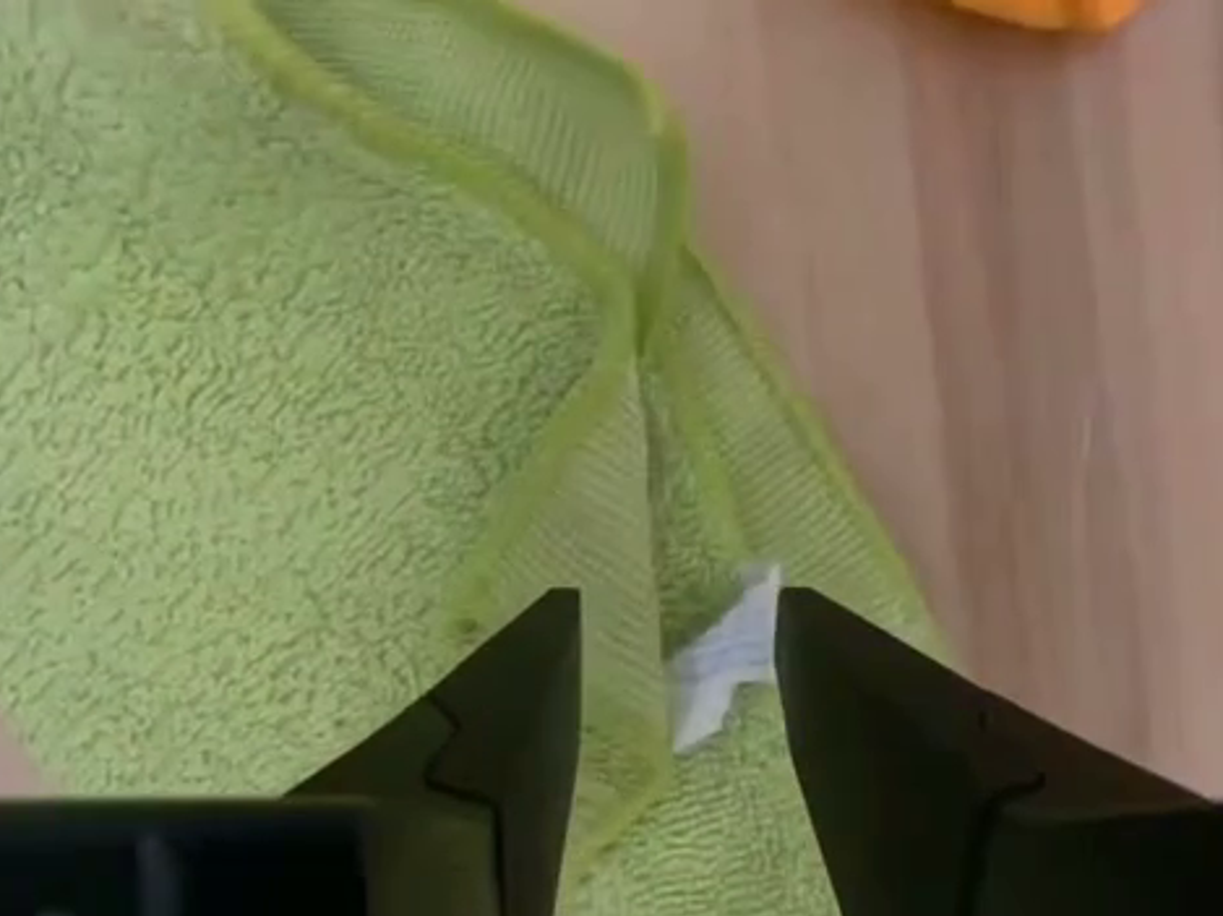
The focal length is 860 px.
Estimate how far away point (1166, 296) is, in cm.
13.9
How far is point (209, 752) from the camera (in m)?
0.15
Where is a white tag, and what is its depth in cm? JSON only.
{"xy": [726, 661], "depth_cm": 13.9}
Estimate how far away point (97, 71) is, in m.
0.15
